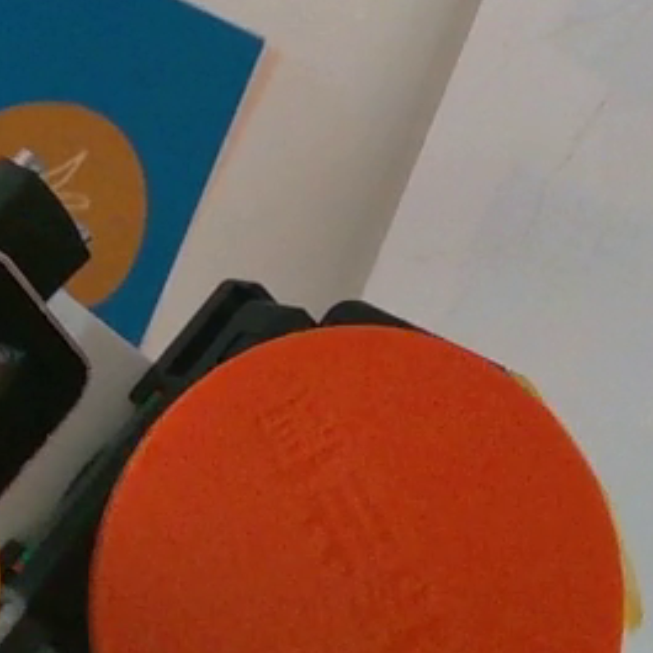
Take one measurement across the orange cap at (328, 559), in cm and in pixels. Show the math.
Actual span ≈ 4.8 cm
Edges: (94, 559), (622, 559)
Span in the image = 622 − 94 = 528 px
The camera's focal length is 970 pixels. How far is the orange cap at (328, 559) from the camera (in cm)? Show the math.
Depth = focal length × actual span / span in the image = 970 × 4.8 / 528 = 8.8 cm
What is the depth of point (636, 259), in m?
0.497
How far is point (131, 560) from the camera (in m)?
0.089
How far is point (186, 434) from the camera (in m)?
0.095
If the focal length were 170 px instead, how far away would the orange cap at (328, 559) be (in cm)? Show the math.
Depth = focal length × actual span / span in the image = 170 × 4.8 / 528 = 1.5 cm
